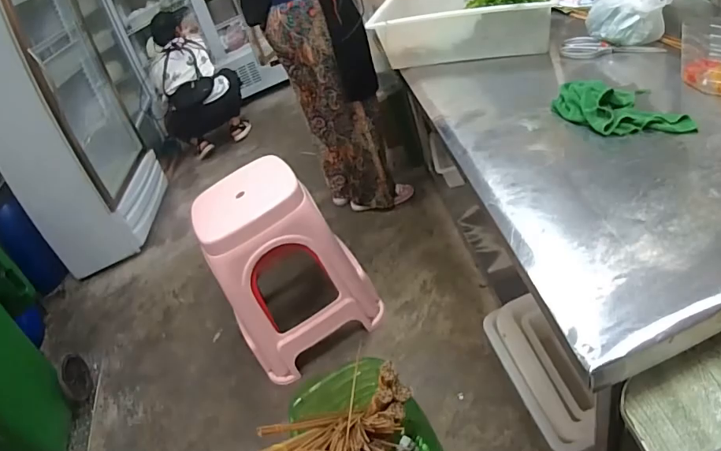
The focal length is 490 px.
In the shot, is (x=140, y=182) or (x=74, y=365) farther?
(x=140, y=182)

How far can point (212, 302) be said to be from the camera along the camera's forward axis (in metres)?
1.68

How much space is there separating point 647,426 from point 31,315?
2607mm

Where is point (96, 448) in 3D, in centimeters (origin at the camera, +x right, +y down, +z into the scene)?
(-92.5, 69.3, 132.2)

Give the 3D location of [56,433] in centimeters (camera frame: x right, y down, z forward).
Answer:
(-114.2, 68.7, 137.5)

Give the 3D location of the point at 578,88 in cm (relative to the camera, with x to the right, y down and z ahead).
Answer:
(33.7, -22.5, 69.7)

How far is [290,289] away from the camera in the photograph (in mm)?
1693

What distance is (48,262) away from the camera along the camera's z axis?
6.914ft

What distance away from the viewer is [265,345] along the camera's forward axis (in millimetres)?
1261

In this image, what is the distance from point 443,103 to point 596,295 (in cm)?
52.6

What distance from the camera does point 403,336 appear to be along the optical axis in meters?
1.29

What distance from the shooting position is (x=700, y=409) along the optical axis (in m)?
0.40

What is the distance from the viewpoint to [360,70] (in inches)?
55.25

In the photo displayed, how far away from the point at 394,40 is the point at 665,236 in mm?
716

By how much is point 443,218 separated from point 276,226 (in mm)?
620

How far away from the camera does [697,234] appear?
0.44 m

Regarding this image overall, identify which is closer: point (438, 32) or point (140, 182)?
point (438, 32)

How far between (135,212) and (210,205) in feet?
3.61

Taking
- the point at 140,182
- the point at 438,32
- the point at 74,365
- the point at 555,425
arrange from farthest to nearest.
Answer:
1. the point at 140,182
2. the point at 74,365
3. the point at 438,32
4. the point at 555,425

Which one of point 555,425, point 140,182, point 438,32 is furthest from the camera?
point 140,182

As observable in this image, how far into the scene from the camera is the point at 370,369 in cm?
93.9

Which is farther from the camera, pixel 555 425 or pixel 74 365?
pixel 74 365

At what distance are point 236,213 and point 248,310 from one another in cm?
24.4
